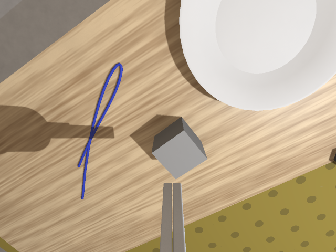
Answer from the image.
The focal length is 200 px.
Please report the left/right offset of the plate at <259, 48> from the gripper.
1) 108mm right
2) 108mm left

1) 108mm right

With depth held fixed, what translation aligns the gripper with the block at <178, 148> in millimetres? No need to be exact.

8mm right and 3mm up.

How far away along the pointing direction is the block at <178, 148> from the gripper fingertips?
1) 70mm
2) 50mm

1) 70mm

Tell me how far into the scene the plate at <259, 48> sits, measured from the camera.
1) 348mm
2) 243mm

2) 243mm

